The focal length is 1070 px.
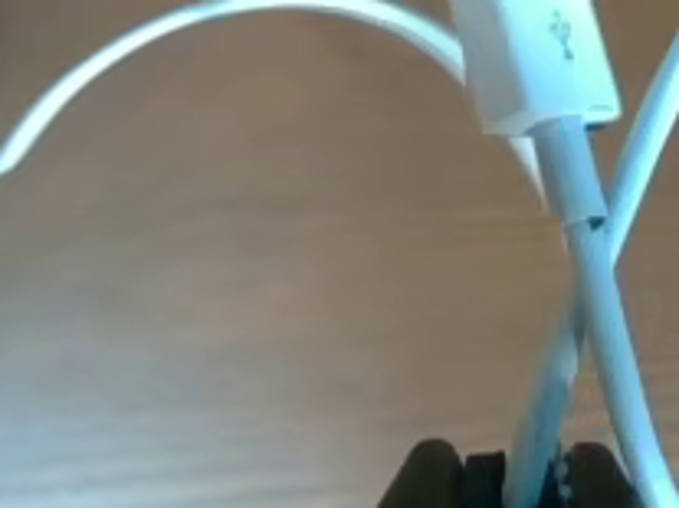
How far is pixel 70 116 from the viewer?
27.0 cm

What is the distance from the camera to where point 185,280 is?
285 millimetres

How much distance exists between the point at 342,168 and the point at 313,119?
1.6 centimetres

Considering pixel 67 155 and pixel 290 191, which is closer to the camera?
pixel 67 155

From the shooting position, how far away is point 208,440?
29.3 centimetres

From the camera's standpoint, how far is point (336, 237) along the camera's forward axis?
299mm

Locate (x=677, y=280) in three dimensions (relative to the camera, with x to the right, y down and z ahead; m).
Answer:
(0.112, 0.009, 0.343)

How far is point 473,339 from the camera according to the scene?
12.51 inches

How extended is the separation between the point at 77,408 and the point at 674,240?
0.19 meters

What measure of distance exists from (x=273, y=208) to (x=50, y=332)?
62 mm

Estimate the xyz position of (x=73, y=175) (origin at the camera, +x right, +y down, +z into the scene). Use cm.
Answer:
(-6.3, -2.0, 27.3)

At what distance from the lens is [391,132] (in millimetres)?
301

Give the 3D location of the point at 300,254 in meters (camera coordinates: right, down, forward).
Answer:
(-0.009, -0.001, 0.295)

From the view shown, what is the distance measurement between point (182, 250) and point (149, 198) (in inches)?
0.62

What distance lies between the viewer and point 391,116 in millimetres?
300

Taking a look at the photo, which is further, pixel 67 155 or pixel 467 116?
pixel 467 116

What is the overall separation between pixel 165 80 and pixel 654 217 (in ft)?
0.53

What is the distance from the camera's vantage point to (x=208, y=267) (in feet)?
0.94

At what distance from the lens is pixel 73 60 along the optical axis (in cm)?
26.8

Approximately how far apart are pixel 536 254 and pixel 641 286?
0.138 ft
